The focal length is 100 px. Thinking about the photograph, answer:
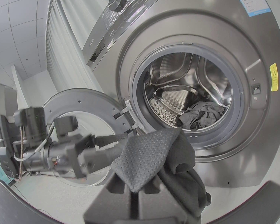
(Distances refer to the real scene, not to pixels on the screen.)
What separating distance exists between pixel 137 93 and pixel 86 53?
295 mm

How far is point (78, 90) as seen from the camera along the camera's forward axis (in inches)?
12.42

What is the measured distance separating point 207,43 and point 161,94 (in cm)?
49.1

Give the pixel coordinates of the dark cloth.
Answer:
(154, 155)

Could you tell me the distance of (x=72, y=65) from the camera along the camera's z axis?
4.286ft

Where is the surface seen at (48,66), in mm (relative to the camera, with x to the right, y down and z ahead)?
(-3537, -1729, 2614)

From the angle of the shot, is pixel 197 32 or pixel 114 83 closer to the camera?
pixel 197 32

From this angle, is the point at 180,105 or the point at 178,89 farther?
the point at 180,105

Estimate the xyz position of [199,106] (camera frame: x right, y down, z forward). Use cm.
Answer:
(30.0, -2.4, 45.4)

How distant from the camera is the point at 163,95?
0.640 metres

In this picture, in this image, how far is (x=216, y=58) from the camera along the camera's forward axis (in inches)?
6.09

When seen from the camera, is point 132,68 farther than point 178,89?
No

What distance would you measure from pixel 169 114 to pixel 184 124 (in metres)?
0.188

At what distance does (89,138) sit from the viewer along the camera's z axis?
0.178m

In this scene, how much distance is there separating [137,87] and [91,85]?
1.157 metres

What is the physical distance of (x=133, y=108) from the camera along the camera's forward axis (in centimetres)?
38.0

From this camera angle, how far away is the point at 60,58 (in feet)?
4.987

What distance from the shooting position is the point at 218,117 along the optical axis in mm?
334
